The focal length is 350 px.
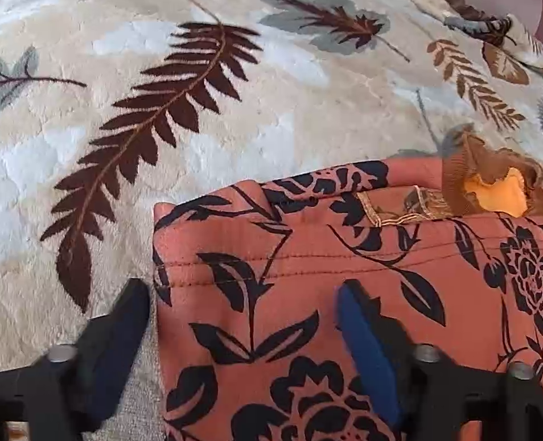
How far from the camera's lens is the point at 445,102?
0.281 metres

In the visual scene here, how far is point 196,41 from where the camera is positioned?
0.211m

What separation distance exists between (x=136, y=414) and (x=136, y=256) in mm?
66

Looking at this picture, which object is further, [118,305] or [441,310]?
[441,310]

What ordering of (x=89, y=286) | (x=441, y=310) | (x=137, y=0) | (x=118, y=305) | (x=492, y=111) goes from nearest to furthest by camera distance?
(x=118, y=305) < (x=89, y=286) < (x=441, y=310) < (x=137, y=0) < (x=492, y=111)

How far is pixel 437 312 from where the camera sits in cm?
14.5

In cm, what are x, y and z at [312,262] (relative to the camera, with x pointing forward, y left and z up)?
(13.8, -1.7, -1.7)

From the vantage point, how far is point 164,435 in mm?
110

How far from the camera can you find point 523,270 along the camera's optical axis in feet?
0.586

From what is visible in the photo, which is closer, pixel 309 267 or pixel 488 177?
pixel 309 267

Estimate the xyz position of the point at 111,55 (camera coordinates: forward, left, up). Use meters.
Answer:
(0.181, 0.097, 0.101)

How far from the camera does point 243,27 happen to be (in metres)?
0.236

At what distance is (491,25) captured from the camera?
0.404 m

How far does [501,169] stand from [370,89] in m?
0.127

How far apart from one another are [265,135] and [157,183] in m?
0.068

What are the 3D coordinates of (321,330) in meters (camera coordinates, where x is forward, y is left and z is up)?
(0.126, -0.019, -0.041)

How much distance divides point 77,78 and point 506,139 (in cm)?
38.0

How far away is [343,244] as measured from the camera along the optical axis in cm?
14.9

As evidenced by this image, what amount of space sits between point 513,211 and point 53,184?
0.302 m

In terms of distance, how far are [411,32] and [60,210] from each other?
386 mm

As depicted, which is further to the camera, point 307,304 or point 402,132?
point 402,132

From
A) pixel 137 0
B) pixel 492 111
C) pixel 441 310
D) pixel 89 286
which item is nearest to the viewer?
pixel 89 286

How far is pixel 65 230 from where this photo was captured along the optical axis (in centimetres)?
13.2
